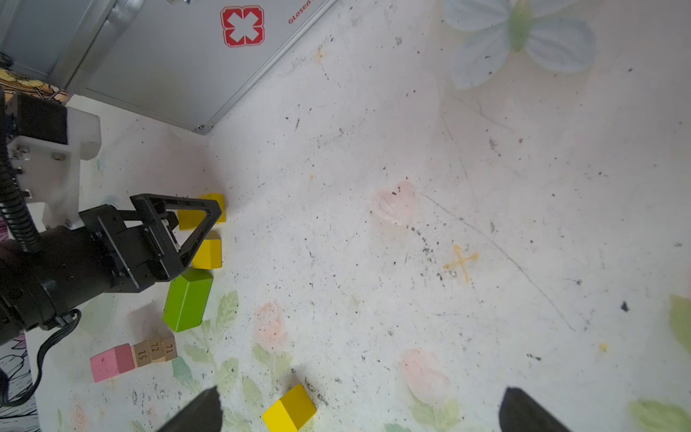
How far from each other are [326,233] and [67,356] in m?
0.573

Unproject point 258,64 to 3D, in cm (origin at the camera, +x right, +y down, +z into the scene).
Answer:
(-8.2, -13.3, 29.1)

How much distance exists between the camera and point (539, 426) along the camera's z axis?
2.63 inches

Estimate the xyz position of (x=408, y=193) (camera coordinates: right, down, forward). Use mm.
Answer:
(51, -15, 228)

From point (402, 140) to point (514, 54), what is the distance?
0.090 metres

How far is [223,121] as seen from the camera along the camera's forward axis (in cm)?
33.4

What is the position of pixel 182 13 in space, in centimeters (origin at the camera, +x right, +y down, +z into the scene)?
(-11.6, -13.5, 22.7)

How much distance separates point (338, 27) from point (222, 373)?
1.158 ft

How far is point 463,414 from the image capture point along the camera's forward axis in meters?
0.198

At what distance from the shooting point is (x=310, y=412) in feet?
0.838

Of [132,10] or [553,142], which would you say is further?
[132,10]

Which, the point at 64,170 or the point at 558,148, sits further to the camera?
the point at 64,170

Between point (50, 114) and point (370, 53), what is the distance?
0.243 metres

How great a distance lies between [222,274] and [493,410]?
0.943 feet

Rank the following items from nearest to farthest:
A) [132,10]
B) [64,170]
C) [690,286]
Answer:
[690,286], [132,10], [64,170]

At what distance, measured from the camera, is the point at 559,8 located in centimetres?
18.6

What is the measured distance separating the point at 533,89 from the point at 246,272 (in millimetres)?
292

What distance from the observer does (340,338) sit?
0.824 ft

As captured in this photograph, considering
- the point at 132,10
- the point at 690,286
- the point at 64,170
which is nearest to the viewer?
the point at 690,286

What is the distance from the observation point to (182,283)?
0.314m

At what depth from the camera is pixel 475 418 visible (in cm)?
19.4

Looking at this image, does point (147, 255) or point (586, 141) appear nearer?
point (586, 141)

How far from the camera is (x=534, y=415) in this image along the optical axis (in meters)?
0.070
